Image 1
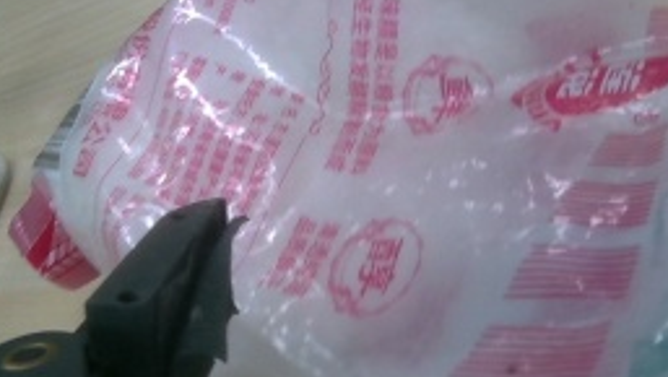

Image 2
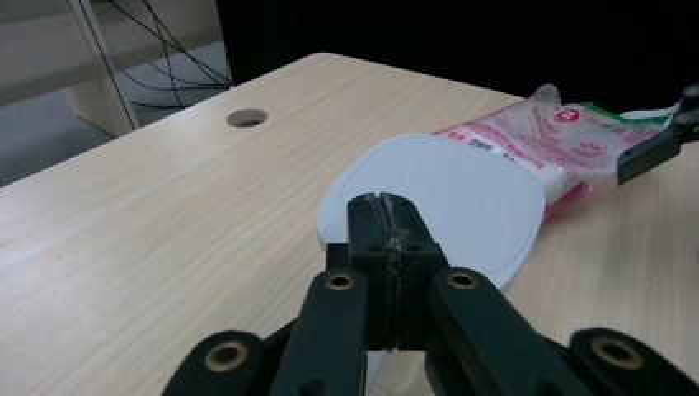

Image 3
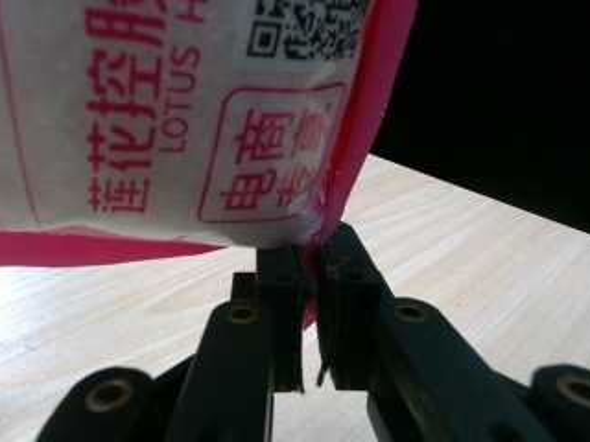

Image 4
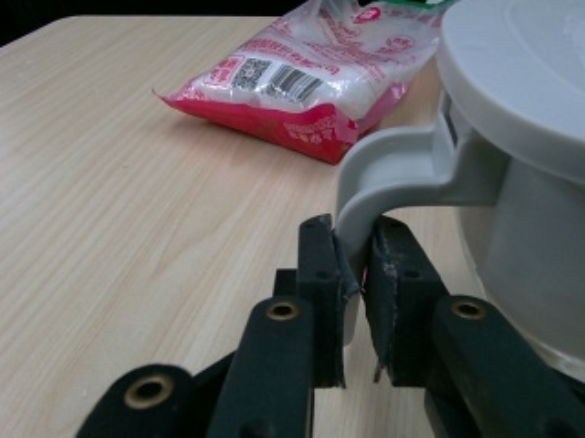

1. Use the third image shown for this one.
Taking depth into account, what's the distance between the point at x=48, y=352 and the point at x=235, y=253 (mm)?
111 mm.
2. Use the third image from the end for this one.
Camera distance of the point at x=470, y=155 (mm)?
166 mm.
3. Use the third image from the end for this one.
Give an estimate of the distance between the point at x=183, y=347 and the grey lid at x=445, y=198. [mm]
173 mm.
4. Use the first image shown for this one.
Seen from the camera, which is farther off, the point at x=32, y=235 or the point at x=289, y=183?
The point at x=32, y=235.
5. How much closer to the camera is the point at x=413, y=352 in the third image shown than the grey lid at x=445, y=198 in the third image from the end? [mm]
80 mm.
